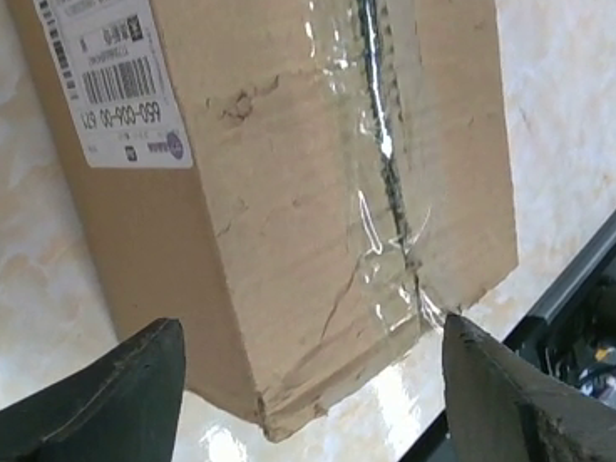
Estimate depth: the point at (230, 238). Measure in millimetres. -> 198 mm
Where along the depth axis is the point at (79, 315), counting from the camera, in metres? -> 0.276 m
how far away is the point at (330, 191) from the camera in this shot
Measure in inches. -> 8.9 in
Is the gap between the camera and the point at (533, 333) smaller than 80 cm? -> Yes
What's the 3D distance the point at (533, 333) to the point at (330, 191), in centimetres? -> 37.3 cm
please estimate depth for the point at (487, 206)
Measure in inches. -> 11.5 in
